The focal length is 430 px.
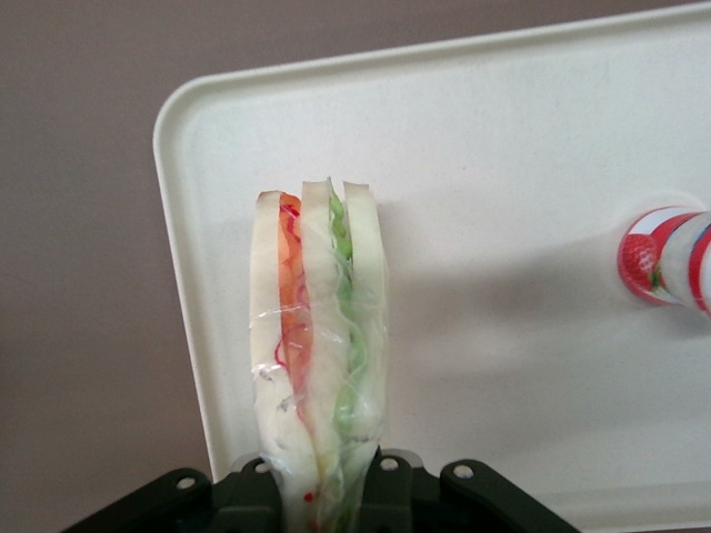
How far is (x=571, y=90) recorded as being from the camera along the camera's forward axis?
21.4 cm

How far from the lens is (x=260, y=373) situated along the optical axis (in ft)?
0.380

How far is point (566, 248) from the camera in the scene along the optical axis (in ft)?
0.739

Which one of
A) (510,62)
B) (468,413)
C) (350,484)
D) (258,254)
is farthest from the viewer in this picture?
(468,413)

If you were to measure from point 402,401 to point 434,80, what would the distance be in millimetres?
171

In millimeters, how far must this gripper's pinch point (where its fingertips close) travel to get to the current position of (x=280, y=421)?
56

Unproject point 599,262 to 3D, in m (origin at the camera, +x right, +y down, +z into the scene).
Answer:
(0.126, -0.005, 0.225)

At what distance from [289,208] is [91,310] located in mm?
170

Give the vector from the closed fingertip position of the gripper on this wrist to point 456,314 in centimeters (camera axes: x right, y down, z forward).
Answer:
(6.4, -3.0, 6.9)

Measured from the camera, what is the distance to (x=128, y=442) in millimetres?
255

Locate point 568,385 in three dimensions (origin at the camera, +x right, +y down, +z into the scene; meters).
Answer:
(0.115, 0.062, 0.235)

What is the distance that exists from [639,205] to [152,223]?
25.9 centimetres

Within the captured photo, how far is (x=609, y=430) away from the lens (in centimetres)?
23.7

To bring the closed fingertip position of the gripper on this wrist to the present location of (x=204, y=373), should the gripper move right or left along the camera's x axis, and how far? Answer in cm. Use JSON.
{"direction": "left", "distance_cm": 7.3}

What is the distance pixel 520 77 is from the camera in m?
0.215

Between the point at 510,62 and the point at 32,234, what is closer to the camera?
the point at 510,62

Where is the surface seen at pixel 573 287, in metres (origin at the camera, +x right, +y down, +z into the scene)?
(0.114, 0.007, 0.228)

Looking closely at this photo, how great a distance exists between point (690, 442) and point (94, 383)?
0.339m

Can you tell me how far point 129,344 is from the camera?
0.810 ft

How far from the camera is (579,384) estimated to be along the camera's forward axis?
0.770 ft

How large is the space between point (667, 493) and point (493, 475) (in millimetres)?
205

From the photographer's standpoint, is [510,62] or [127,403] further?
[127,403]

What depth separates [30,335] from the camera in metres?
0.249

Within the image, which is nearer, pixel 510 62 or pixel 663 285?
pixel 663 285

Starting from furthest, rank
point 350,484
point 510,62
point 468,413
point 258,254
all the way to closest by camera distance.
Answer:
point 468,413 → point 510,62 → point 258,254 → point 350,484

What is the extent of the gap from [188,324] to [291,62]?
14.8 centimetres

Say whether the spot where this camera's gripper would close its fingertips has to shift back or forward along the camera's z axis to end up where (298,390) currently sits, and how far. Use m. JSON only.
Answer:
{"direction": "back", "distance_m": 0.050}
